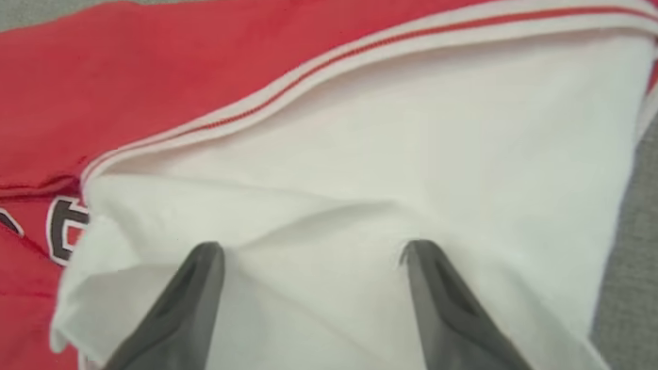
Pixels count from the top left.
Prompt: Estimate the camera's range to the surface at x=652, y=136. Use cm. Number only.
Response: 11.5

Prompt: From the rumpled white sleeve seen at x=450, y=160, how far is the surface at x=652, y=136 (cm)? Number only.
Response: 4.8

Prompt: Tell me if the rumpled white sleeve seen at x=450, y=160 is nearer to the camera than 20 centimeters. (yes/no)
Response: yes

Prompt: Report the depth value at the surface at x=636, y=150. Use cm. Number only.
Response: 11.4

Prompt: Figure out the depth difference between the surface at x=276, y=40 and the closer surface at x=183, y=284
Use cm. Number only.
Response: 5.7

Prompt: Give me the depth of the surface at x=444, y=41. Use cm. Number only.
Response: 11.2

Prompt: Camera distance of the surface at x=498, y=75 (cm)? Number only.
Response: 11.4

